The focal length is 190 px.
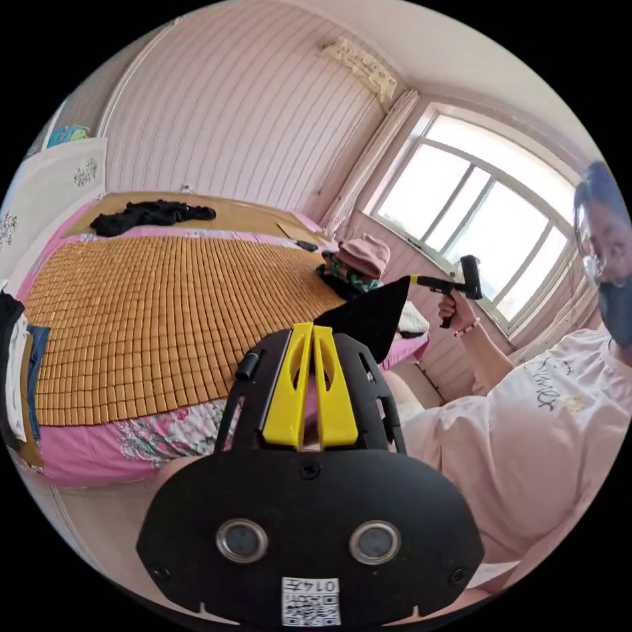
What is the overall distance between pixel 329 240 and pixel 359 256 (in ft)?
3.480

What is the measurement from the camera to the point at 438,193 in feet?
5.946

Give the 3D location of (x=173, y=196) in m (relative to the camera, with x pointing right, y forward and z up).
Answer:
(-1.342, 1.250, 1.147)

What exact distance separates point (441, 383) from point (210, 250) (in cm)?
268.5

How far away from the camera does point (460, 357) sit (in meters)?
1.783

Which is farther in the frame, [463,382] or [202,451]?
[463,382]

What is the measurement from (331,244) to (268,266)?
3.688ft

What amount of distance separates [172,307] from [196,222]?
34.64 inches

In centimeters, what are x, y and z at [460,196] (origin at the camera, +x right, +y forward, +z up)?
(177.0, 161.0, 149.5)

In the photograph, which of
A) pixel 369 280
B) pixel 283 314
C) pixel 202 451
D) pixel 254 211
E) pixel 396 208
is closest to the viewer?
pixel 202 451

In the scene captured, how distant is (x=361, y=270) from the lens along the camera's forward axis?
1046mm

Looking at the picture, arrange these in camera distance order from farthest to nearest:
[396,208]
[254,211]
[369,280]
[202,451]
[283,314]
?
[396,208]
[254,211]
[369,280]
[283,314]
[202,451]

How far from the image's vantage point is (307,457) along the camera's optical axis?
0.158 ft

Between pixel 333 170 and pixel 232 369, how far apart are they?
2.789 m

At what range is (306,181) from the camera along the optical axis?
2117 millimetres

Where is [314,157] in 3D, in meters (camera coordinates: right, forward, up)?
(-0.027, 1.896, 2.019)

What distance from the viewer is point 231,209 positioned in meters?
1.497

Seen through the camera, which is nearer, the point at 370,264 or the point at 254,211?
the point at 370,264

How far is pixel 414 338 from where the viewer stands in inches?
47.81

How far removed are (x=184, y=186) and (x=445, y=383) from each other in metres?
3.719

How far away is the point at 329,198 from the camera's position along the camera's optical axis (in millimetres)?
2493

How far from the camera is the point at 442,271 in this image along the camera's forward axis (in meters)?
1.794

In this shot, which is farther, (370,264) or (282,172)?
(282,172)
